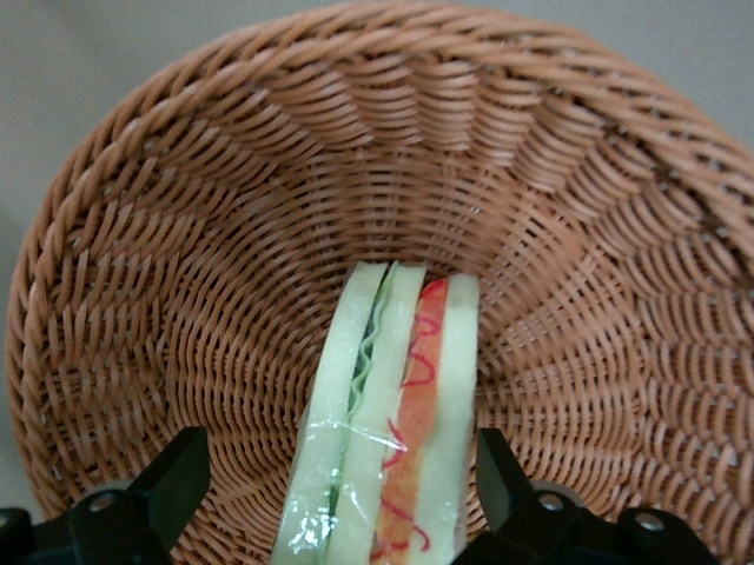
Is the sandwich at (382, 412) to the right of the basket at (178, 259) or to the left of it, in the image?
Answer:
Right.
To reach the sandwich at (382, 412), which vertical direction in the picture must the basket at (178, 259) travel?
Answer:
Down.
